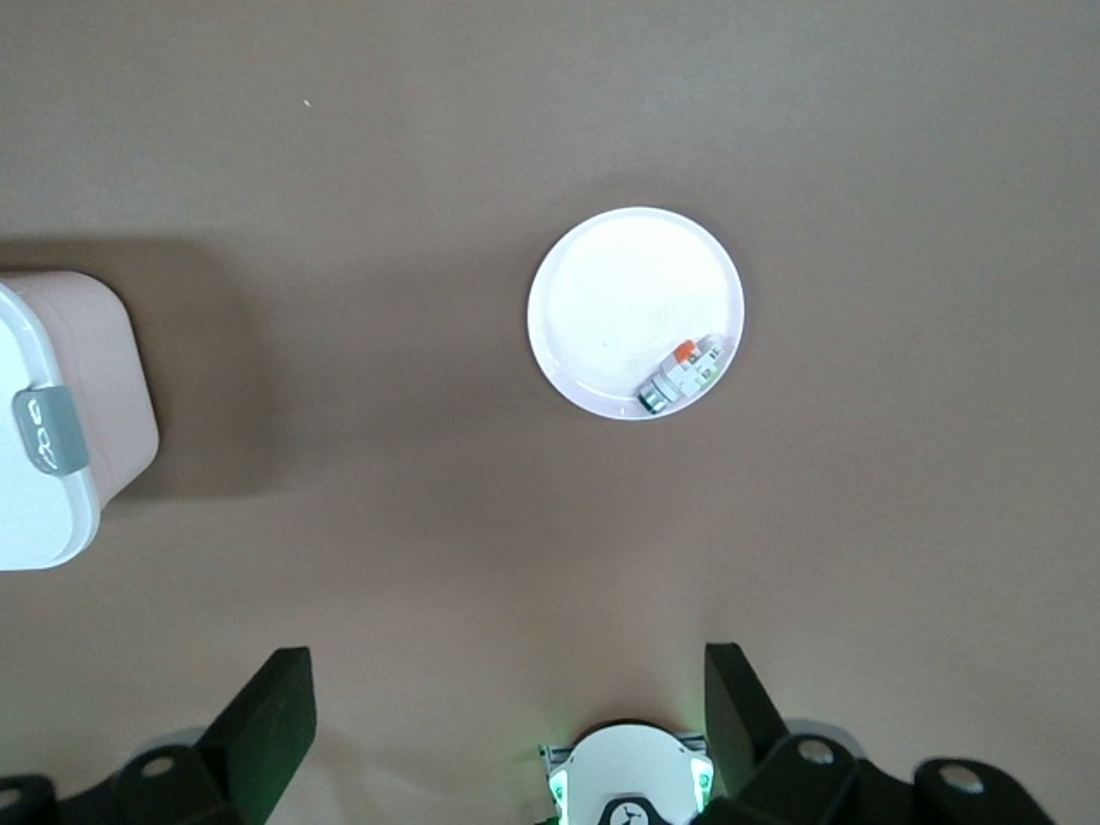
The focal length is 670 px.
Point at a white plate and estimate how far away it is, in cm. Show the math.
Position in the image: (640, 282)
Edge pixels: (528, 313), (743, 313)
Span in pixels = 743 - 528 = 215 px
Real span ≈ 18.4 cm
Depth = focal length × real span / span in pixels = 670 × 18.4 / 215 = 57.3 cm
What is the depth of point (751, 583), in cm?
67.8
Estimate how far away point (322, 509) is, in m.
0.666
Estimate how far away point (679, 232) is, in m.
0.555
